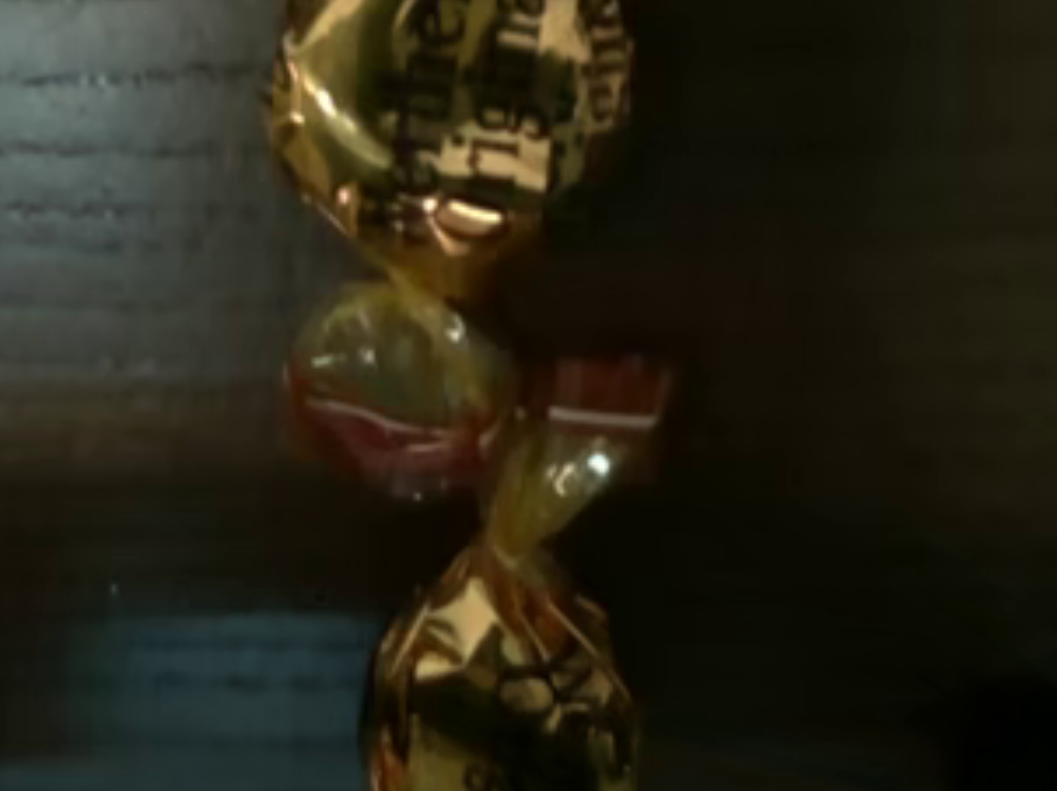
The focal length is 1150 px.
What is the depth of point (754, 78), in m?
0.08
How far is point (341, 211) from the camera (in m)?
0.07
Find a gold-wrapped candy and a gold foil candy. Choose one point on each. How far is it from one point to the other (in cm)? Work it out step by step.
Gold-wrapped candy: pixel (498, 712), depth ≈ 8.0 cm
Gold foil candy: pixel (453, 57), depth ≈ 6.6 cm
Gap across the image ≈ 4.3 cm
Depth gap = 8.0 − 6.6 = 1.4 cm
Total distance = √(gap across the image² + depth gap²) = √(4.3² + 1.4²) = 4.5 cm
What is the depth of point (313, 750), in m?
0.10
